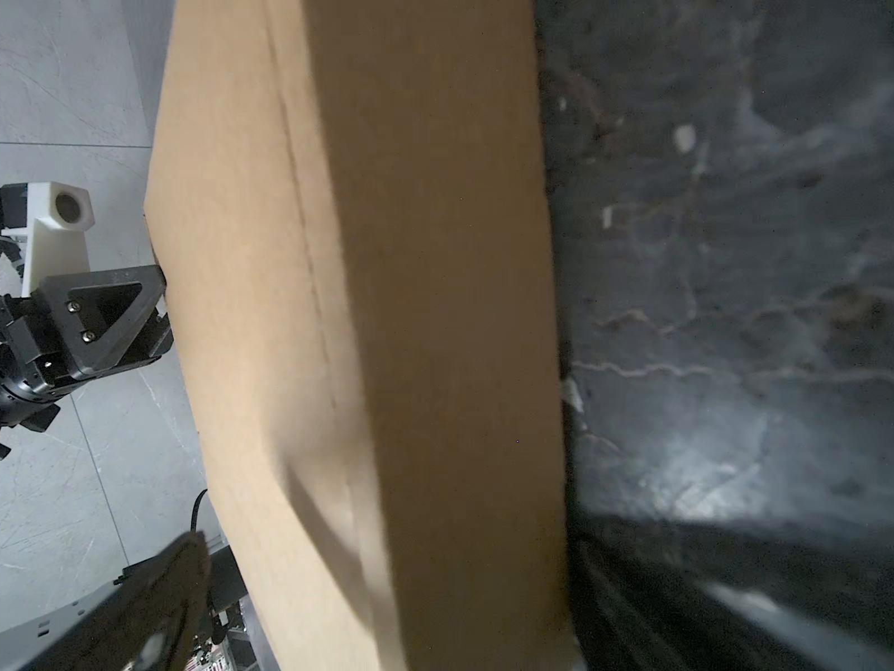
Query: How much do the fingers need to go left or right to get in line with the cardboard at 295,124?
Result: Left 15 millimetres.
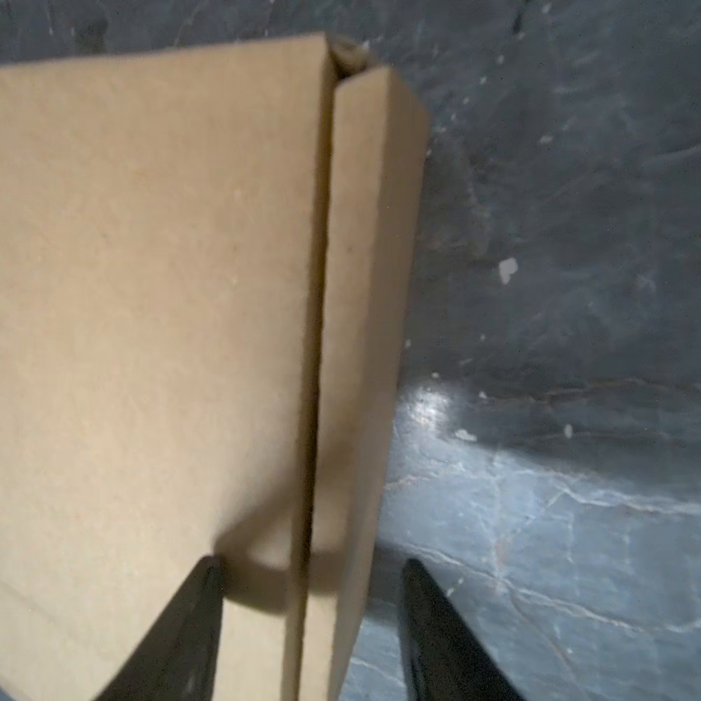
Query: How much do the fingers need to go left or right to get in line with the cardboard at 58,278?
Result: Left 63 millimetres.
